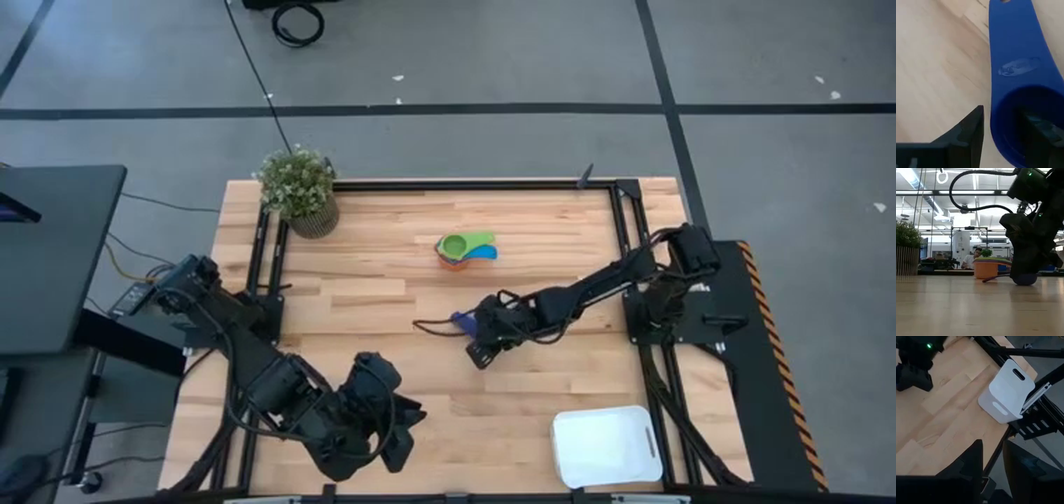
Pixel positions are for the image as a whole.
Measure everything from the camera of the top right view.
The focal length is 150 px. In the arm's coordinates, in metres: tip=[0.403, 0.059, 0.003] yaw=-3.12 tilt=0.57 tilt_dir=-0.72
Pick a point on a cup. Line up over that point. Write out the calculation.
Cup: at (1030, 88)
Where the gripper would land: (1001, 110)
Gap right in the picture ≈ 0.020 m
Gap up in the picture ≈ 0.016 m
Picture right, in the arm's axes = (cos(yaw), sin(yaw)) = (cos(-3.12), sin(-3.12)) = (-1.000, -0.022)
Picture up, in the arm's axes = (-sin(yaw), cos(yaw)) = (0.022, -1.000)
Move = gap right · picture right + gap up · picture up = 0.020 · (-1.000, -0.022) + 0.016 · (0.022, -1.000) = (-0.020, -0.016) m
Target = tip + move = (0.403, 0.059) + (-0.020, -0.016) = (0.383, 0.043) m
Distance to move = √((-0.020)² + (-0.016)²) = 0.026 m
Lined up already (within 0.02 m)? 0.026 ≥ 0.02, so no
